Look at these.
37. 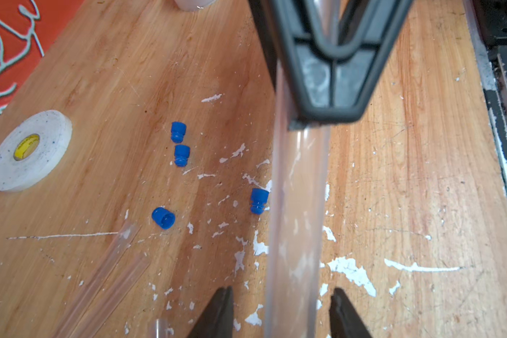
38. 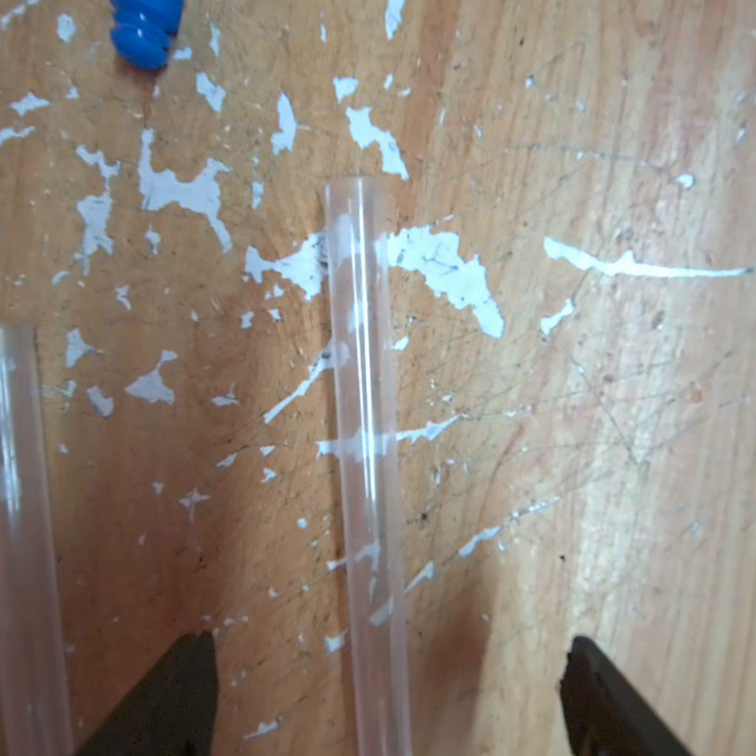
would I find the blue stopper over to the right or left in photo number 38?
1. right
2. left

2

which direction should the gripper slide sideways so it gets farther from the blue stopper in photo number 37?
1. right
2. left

1

